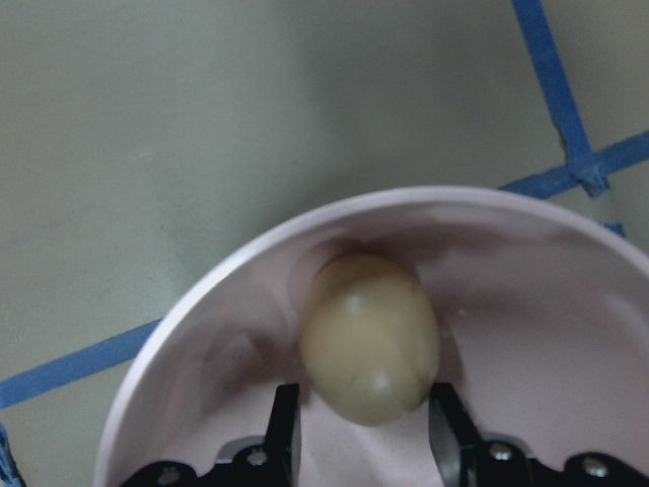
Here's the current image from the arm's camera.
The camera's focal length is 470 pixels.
Hey, is the tan oval egg within 5 centimeters of your fingertips right now? (yes/no) -> Yes.
